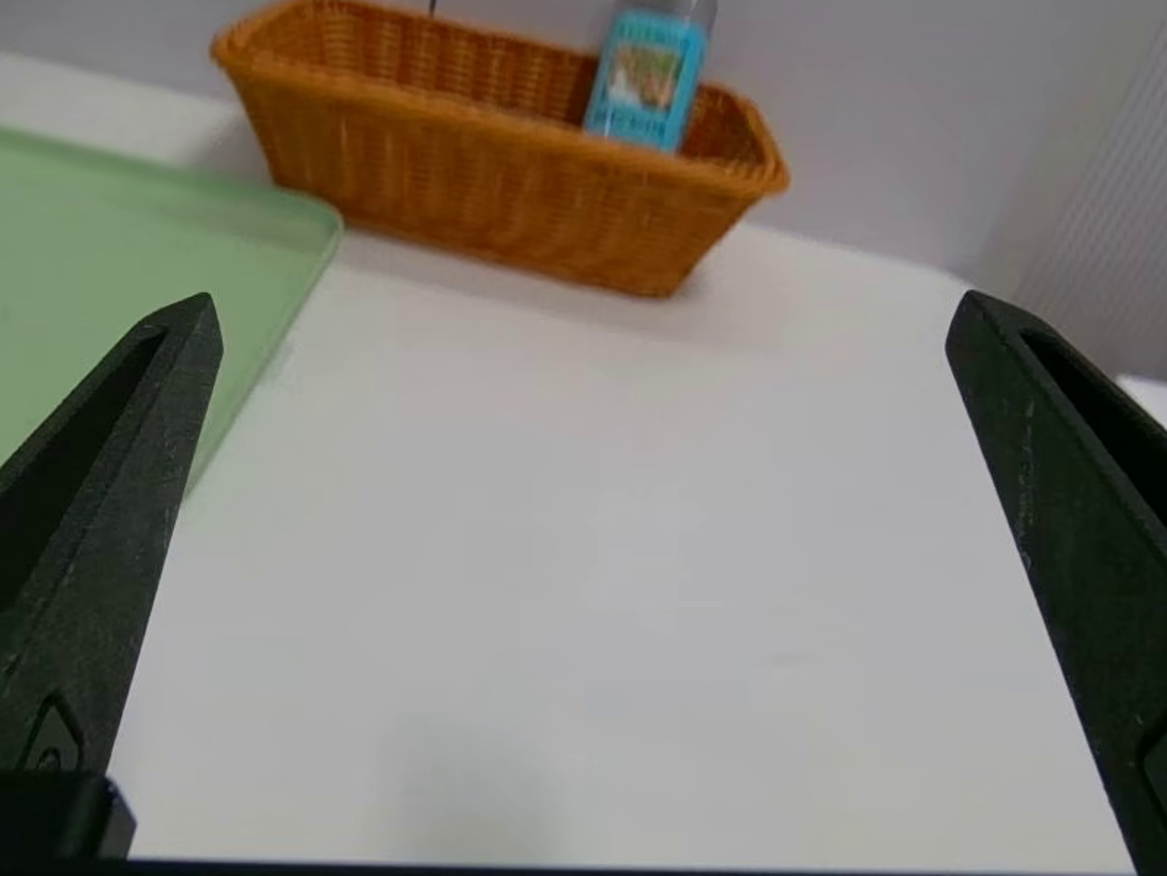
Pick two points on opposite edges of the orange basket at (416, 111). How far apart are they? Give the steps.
Physical size ≈ 25.3 cm
Edge pixels: (231, 80), (746, 208)
Apparent size = √((746 − 231)² + (208 − 80)²) = 531 px
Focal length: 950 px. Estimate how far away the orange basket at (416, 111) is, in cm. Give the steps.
Distance = focal length × physical size / apparent size = 950 × 25.3 / 531 = 45.3 cm
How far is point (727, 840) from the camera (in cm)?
23.7
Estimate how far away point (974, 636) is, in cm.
32.8
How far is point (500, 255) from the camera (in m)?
0.506
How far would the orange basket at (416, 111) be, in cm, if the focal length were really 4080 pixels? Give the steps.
Distance = focal length × physical size / apparent size = 4080 × 25.3 / 531 = 194.4 cm
